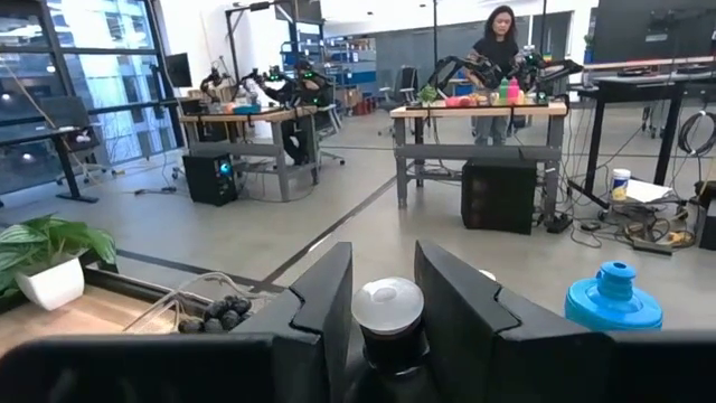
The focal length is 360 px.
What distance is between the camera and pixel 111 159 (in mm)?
4611

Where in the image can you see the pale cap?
[388,305]

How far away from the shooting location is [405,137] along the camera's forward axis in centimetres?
312.6

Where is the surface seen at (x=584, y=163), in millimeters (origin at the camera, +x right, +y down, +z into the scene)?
(2027, -300, 3206)

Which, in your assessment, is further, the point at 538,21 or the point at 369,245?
the point at 538,21

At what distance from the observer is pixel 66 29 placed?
4028 millimetres

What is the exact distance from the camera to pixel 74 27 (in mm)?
4076

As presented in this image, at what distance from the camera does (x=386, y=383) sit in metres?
0.093

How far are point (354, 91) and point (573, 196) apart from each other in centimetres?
348.8

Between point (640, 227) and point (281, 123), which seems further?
point (281, 123)

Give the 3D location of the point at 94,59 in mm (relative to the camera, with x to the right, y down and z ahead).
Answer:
(-3094, -1631, 4262)

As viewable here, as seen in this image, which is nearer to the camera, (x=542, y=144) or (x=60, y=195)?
(x=542, y=144)

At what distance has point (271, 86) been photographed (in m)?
3.523

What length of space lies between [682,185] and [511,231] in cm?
152.2

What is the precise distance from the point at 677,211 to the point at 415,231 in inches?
73.14

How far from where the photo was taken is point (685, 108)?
255.6cm

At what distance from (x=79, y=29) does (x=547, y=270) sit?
5264 millimetres

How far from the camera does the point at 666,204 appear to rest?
2.632 meters
